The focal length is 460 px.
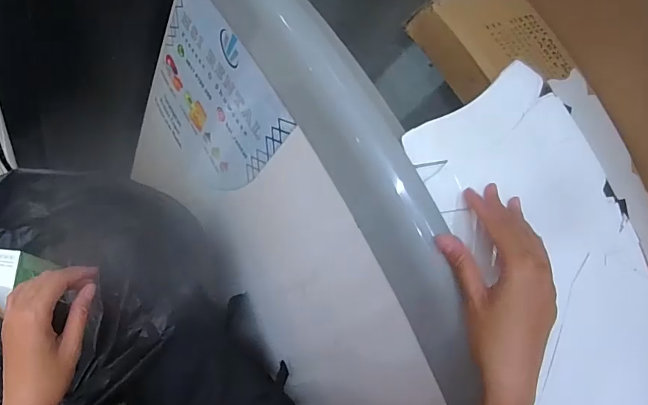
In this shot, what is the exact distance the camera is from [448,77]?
435 mm

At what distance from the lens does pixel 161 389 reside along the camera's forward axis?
44.2 cm

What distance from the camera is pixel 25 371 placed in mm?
261

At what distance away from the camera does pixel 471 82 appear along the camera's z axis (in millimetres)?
419

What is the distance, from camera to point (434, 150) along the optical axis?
1.203 feet

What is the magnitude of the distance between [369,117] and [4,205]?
0.477 m

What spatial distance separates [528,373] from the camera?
0.268 m

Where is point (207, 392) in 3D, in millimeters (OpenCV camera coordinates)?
(-116, 201, 442)

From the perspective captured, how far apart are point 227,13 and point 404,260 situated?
26.3 cm

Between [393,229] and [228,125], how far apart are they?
0.220 metres

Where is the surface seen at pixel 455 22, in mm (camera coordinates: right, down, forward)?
(138, -173, 412)

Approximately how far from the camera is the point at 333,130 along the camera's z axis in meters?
0.357

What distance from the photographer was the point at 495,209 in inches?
13.54

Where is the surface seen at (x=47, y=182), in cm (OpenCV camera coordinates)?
(-35.0, -3.1, 51.0)

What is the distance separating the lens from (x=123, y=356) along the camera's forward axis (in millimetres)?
391
